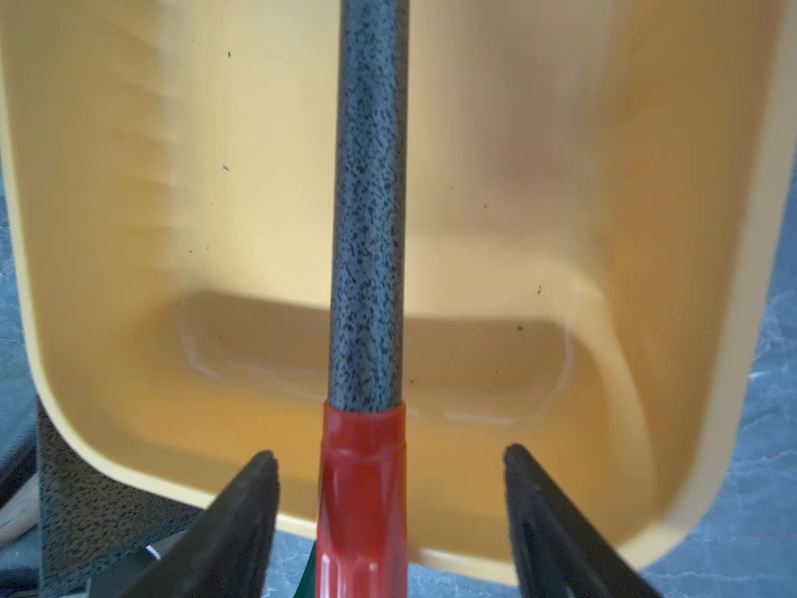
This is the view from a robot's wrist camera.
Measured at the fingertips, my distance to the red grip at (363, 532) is 2 centimetres.
